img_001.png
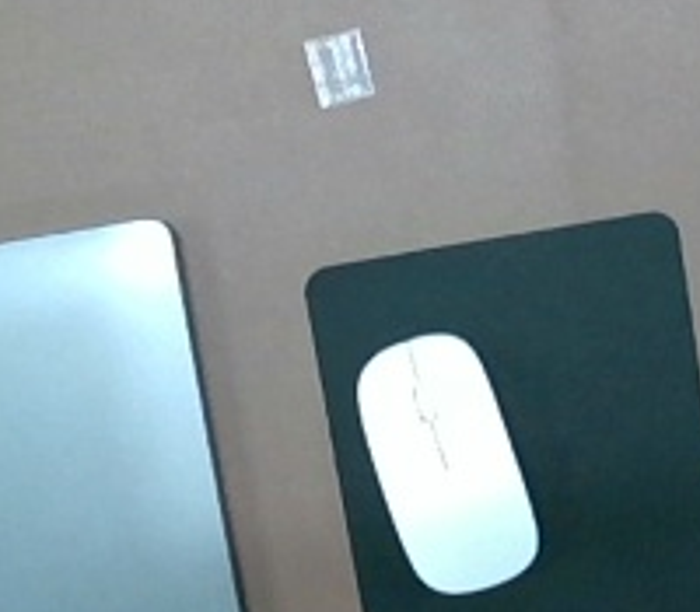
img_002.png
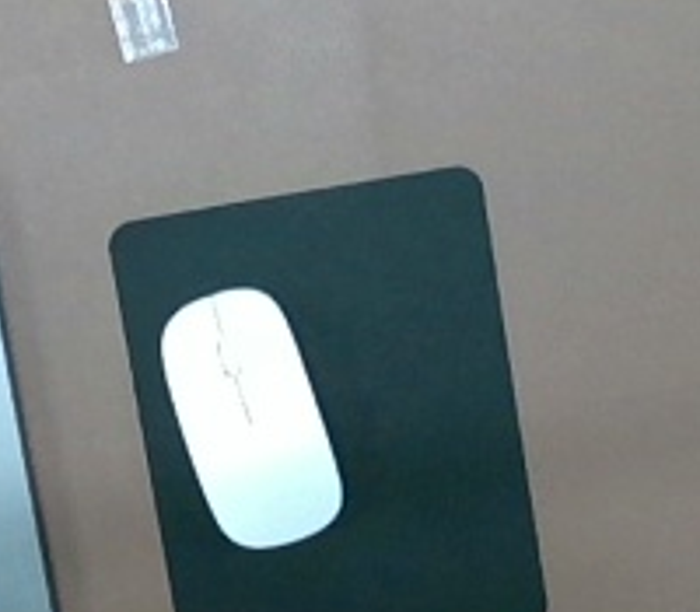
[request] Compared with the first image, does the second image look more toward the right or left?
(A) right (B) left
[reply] (A) right
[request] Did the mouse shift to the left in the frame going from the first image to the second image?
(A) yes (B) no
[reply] (A) yes
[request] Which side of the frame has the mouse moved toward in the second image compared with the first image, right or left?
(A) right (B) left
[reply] (B) left
